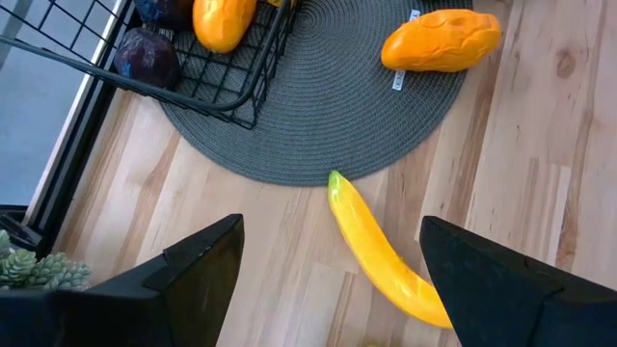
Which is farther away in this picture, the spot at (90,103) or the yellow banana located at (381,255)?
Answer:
It would be the spot at (90,103).
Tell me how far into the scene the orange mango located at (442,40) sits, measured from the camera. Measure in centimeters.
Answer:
The orange mango located at (442,40) sits about 28.7 cm away.
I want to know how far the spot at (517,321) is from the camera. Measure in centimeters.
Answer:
6.6 cm, roughly.
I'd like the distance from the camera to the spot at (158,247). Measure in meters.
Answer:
0.320 m, roughly.
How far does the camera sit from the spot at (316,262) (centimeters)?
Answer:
Roughly 30.7 cm from the viewpoint.
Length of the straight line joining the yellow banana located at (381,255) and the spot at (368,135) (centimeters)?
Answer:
That's roughly 12.2 cm.
